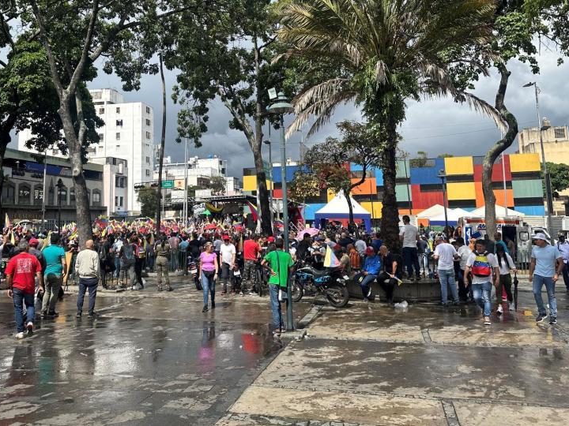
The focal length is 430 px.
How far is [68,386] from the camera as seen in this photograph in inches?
200

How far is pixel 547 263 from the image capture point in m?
8.86

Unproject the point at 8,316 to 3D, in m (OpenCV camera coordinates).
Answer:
(-6.37, 2.40, 9.51)

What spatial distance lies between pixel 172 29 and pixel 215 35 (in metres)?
2.95

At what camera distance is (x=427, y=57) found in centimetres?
1208

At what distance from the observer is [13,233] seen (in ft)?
61.8

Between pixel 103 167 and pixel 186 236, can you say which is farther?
pixel 103 167

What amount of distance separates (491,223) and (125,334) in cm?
1121

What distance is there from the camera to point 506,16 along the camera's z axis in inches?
463

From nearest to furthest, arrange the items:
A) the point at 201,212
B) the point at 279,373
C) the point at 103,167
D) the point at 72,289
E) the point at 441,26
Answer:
1. the point at 279,373
2. the point at 441,26
3. the point at 72,289
4. the point at 201,212
5. the point at 103,167

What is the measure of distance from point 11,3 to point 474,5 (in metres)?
16.9

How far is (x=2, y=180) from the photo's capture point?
2482 cm

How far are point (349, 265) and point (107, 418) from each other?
855cm

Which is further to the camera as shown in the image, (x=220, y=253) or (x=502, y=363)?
(x=220, y=253)

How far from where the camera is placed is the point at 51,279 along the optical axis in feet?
30.5

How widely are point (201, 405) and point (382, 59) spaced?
9.69 meters

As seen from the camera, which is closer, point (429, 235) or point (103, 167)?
point (429, 235)

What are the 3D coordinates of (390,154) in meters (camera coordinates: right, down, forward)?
(2.84, -1.60, 11.93)

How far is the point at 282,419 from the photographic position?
4232 mm

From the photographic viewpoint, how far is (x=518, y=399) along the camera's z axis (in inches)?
190

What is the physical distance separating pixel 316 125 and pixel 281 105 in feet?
18.9

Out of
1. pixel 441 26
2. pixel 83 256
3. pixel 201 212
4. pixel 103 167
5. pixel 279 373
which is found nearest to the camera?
pixel 279 373

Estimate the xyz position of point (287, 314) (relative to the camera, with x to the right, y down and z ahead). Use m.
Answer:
(0.04, 1.83, 7.79)
